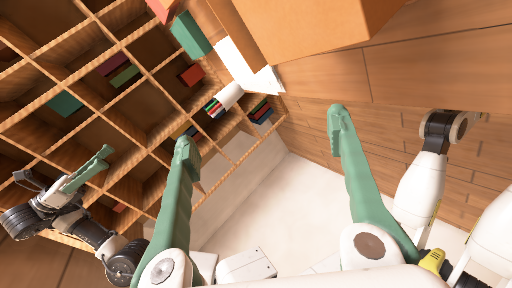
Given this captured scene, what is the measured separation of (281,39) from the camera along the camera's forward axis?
0.26 m

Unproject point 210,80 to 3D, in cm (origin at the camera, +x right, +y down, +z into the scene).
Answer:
(-49.3, -68.8, 197.2)

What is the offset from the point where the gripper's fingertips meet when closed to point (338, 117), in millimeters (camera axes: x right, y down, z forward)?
(62, -12, -32)

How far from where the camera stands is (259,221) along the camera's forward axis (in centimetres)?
279.0

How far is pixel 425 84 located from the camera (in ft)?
0.99

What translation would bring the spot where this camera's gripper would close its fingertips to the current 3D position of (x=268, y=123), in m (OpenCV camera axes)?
(0.207, -0.336, 2.893)

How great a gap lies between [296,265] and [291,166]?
59.20 inches

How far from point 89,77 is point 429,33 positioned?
7.852 ft

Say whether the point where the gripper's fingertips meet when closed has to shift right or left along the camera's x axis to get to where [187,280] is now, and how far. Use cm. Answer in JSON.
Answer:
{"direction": "left", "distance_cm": 2.9}

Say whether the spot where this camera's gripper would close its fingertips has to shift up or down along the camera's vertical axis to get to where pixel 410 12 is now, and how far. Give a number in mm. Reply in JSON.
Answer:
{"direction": "up", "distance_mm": 172}

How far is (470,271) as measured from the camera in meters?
1.45

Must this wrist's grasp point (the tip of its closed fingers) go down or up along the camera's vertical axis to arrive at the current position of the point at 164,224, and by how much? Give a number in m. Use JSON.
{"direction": "down", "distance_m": 0.050}

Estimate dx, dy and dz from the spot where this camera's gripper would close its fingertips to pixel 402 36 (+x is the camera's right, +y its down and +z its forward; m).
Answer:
(0.220, -0.155, 0.101)

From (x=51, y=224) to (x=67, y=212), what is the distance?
0.06 meters

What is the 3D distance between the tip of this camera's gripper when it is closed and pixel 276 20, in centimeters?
16.8

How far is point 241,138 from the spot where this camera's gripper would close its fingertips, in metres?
2.71

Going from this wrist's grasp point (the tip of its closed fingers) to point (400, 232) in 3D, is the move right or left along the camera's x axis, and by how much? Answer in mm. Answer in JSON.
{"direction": "right", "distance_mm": 48}

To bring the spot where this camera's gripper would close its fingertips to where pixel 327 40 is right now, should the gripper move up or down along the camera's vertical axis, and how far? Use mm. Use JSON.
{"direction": "up", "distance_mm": 110}

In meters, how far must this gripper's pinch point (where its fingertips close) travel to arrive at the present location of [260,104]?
2.25

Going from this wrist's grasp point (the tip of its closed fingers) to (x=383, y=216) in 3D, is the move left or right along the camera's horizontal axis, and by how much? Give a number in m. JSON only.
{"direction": "right", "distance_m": 0.046}
